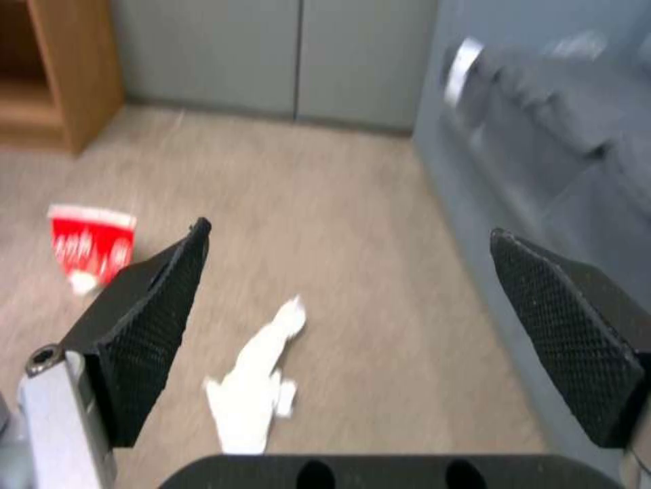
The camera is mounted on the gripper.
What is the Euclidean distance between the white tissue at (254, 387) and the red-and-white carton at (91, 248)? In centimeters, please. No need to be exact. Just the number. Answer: 32
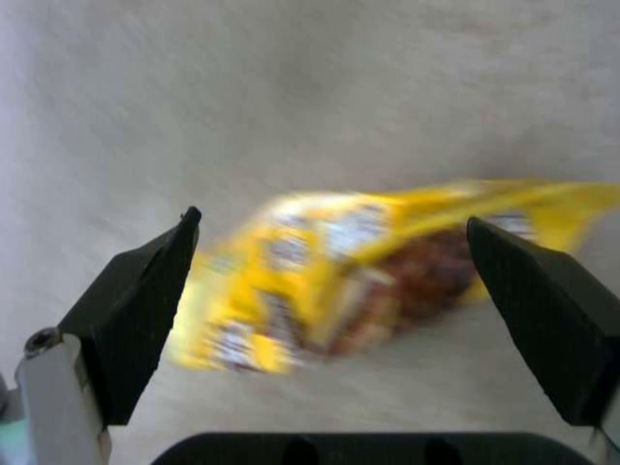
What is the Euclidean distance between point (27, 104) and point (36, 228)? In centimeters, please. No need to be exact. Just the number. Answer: 6
